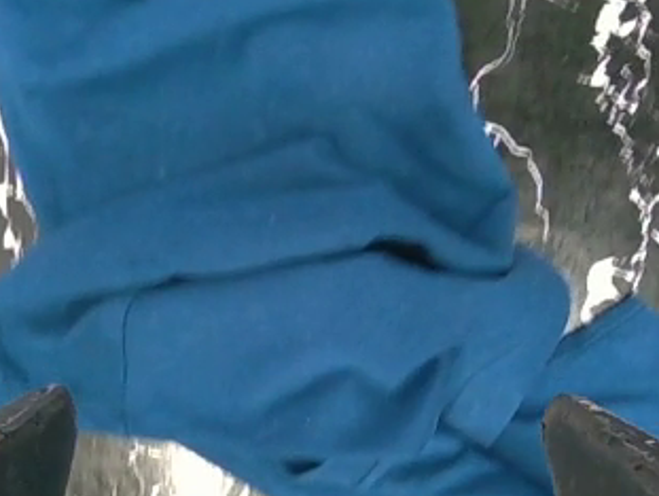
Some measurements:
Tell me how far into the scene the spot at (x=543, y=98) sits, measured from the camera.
35.7 cm.
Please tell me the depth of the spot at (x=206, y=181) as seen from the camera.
34.6 cm.
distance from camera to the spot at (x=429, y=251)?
29.4 cm.
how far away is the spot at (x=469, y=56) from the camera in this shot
36.1 cm.
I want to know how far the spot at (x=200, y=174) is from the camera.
35.2 cm.
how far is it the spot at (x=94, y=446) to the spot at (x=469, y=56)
23.8 cm.
